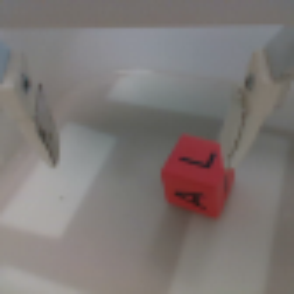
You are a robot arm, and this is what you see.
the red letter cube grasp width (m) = 0.04
